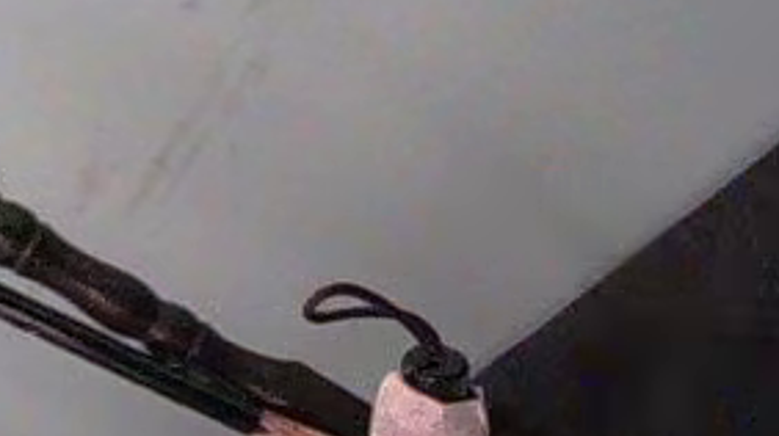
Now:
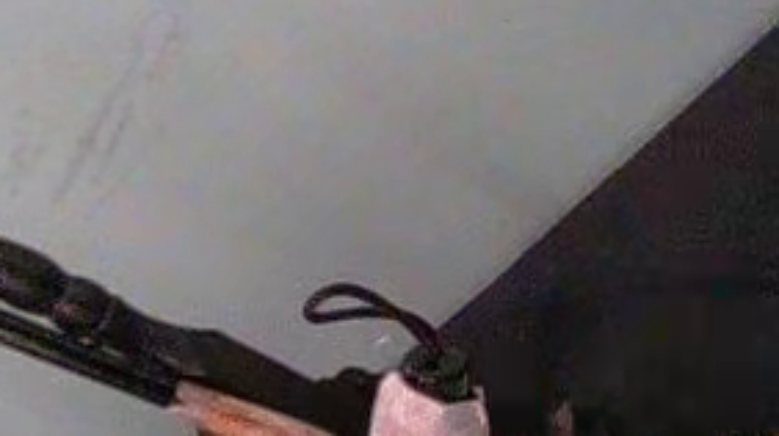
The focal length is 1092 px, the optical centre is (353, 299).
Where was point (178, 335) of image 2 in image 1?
[262, 364]
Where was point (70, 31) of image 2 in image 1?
[154, 55]
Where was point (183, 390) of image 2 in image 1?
[266, 419]
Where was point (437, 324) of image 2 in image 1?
[489, 359]
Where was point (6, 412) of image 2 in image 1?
[56, 419]
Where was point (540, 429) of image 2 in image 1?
out of view
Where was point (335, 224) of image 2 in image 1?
[396, 256]
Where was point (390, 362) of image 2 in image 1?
hidden
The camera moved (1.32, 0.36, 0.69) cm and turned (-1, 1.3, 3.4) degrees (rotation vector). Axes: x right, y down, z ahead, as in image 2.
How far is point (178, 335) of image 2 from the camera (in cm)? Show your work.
Same point in image 1: (262, 364)
Lens distortion: small
With the camera's turn undone = (262, 364) rotated by (1, -1.3, -3.4) degrees = (241, 351)
Shift in x = 241 − 178 = 63 px
Pixels from centre = 241 − 353 = -112 px
Depth = (focal length × move right − pixels from centre × move ahead) ÷ shift = (1092 × 1.32 − (-112) × 0.69) ÷ 63 = (1441.44 − (-77.28)) ÷ 63 = 1518.72 ÷ 63 = 24.1 cm
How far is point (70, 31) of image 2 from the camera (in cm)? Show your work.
Same point in image 1: (154, 55)
Lens distortion: small
With the camera's turn undone = (154, 55) rotated by (1, -1.3, -3.4) degrees = (113, 47)
Shift in x = 113 − 70 = 43 px
Pixels from centre = 113 − 353 = -240 px
Depth = (focal length × move right − pixels from centre × move ahead) ÷ shift = (1092 × 1.32 − (-240) × 0.69) ÷ 43 = (1441.44 − (-165.6)) ÷ 43 = 1607.04 ÷ 43 = 37.4 cm
